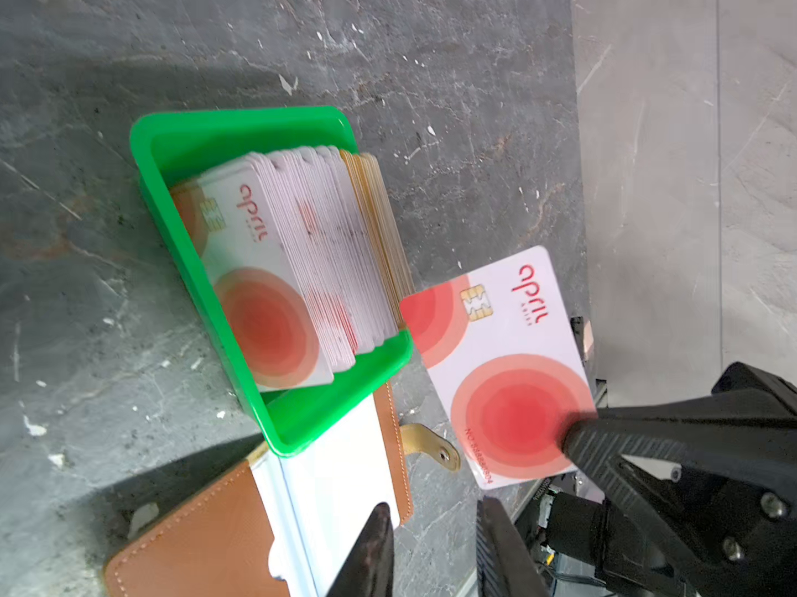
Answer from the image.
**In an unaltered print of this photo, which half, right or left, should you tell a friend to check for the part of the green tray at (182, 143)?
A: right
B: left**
B: left

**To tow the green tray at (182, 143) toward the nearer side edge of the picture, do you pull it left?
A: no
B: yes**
B: yes

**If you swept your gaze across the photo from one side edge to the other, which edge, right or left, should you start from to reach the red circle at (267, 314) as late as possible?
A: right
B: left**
A: right

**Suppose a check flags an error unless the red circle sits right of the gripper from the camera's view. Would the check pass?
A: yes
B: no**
B: no

